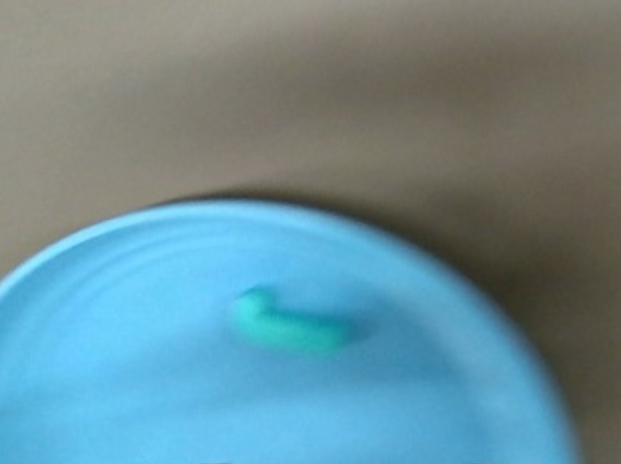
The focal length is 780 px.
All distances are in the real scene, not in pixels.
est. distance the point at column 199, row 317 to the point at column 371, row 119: 8.1 cm.
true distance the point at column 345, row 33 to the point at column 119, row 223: 8.1 cm.
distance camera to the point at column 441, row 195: 22.5 cm.
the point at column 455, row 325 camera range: 21.9 cm.
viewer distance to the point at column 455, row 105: 21.6 cm.
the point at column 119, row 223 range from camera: 21.8 cm.
